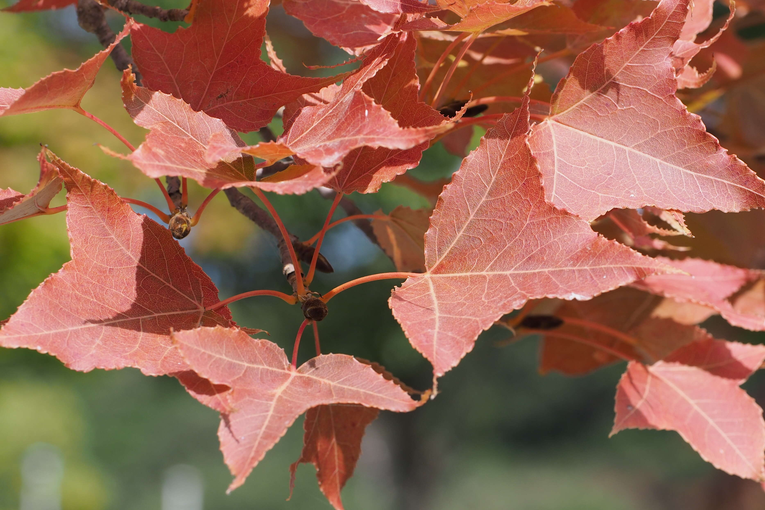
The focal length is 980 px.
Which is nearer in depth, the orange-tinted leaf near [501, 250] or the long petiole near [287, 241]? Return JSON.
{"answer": "orange-tinted leaf"}

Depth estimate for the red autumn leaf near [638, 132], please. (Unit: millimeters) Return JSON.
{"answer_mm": 304}

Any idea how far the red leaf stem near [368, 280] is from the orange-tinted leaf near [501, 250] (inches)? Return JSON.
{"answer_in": 2.2}

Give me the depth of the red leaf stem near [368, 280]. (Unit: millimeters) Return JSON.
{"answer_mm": 323}

